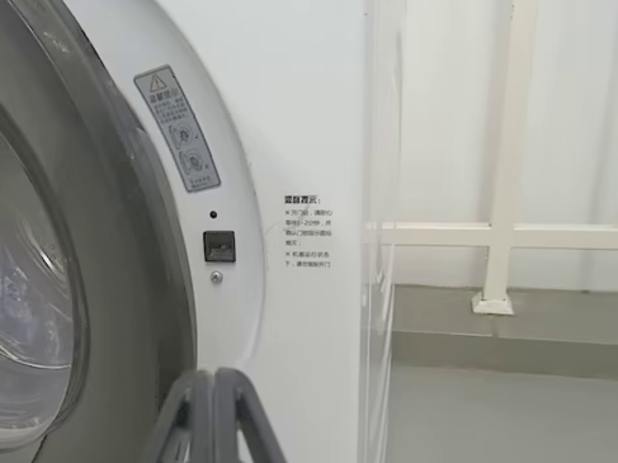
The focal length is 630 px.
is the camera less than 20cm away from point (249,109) Nope.
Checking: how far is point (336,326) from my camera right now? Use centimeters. Roughly 38.7cm.
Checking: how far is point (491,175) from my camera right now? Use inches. About 47.1in.
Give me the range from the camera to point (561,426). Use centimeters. Around 97.2cm.
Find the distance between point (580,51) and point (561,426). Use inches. Looks like 23.8in.
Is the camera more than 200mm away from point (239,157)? Yep.
